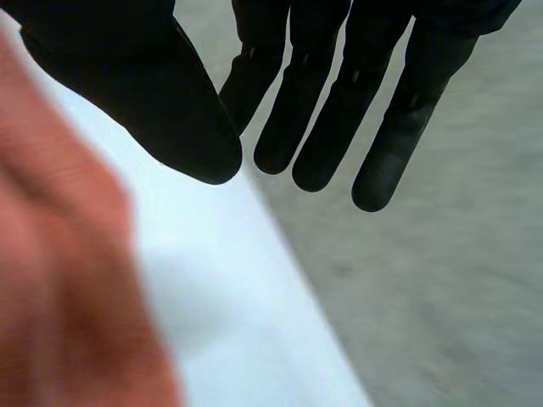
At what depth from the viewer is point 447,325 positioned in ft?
1.657

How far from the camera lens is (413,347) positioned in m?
0.524

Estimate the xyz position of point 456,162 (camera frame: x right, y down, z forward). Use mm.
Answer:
(292, -60, 517)

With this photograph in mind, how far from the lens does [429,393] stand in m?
0.509

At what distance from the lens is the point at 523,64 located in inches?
19.22

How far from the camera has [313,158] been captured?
13.2cm

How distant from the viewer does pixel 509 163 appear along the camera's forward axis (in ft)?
1.594

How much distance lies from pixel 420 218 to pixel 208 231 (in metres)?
0.334

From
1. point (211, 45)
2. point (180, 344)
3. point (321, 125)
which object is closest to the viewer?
point (321, 125)

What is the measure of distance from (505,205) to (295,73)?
0.491 m

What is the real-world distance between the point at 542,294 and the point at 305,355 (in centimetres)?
34.0

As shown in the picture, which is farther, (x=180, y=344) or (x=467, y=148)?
(x=467, y=148)

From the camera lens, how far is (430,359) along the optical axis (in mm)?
512

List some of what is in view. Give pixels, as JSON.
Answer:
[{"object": "orange towel", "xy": [68, 297]}]

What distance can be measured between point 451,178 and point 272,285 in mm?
325

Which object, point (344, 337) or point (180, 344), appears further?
point (344, 337)

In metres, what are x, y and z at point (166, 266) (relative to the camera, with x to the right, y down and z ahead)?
(-0.107, 0.069, 0.350)

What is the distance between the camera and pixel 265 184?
2.172 feet
